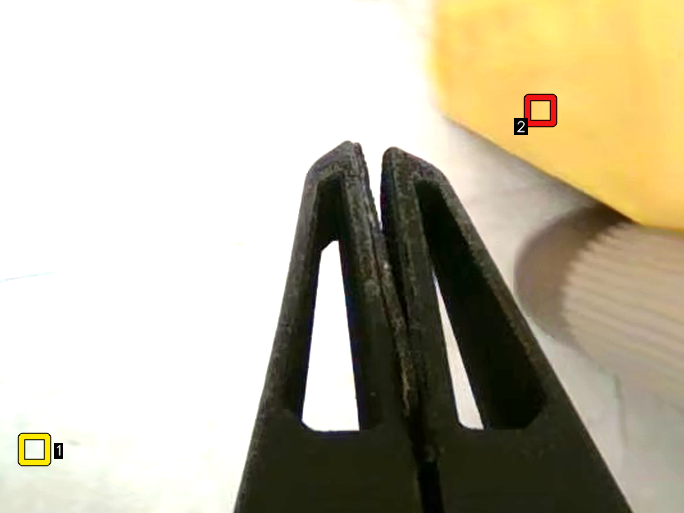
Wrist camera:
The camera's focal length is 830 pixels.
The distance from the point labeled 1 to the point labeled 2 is 487 millimeters.
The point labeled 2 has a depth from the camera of 627 millimeters.
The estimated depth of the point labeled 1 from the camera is 677 millimeters.
